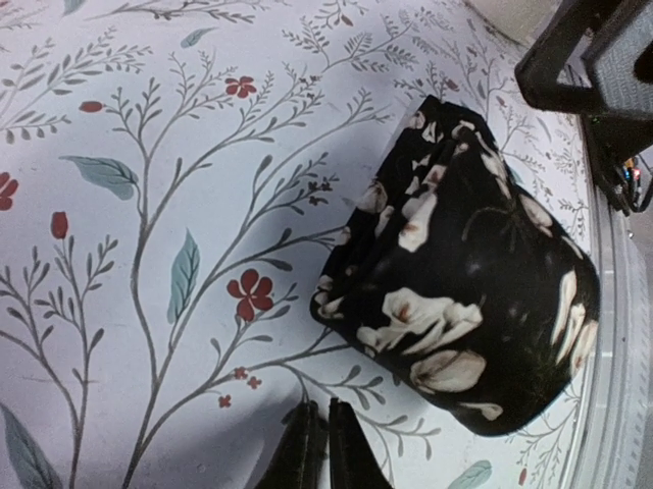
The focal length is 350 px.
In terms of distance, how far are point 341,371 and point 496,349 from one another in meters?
0.054

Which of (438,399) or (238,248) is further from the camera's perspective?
(238,248)

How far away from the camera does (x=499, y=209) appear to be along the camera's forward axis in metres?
0.072

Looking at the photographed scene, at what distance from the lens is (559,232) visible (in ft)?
0.262

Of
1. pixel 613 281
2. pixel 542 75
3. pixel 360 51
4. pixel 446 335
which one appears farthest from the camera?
pixel 613 281

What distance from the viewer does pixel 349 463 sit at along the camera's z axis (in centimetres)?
6.2

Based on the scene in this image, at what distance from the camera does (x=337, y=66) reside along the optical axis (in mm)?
165

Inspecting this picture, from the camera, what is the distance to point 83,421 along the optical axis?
72mm

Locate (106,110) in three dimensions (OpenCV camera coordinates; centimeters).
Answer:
(-8.2, -4.9, 10.8)

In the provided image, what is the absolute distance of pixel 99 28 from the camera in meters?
0.119

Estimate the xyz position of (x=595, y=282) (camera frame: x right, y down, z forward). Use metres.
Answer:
(0.075, 0.012, 0.076)

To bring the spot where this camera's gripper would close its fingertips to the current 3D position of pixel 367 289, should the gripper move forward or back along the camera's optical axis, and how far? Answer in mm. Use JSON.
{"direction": "back", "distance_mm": 23}

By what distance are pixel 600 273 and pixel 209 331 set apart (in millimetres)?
265

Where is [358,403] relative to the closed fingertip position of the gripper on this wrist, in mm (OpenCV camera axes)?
(11, 2, 11)

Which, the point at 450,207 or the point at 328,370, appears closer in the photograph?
the point at 450,207

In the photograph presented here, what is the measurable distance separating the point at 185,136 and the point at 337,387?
102 millimetres

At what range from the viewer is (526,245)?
71mm

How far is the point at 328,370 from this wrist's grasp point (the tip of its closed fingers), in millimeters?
16

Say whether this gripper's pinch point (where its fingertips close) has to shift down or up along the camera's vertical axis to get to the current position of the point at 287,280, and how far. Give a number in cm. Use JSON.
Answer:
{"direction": "up", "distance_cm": 3.8}

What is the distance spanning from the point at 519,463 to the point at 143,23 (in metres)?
0.271

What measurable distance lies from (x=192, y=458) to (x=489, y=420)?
0.081 m

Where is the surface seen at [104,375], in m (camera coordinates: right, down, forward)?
(-0.061, 0.038, 0.079)

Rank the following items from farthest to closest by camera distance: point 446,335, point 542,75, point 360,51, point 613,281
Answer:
point 613,281 > point 360,51 > point 542,75 > point 446,335

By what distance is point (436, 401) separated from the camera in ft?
0.261

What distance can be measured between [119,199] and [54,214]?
23 millimetres

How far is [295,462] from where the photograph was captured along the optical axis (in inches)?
2.47
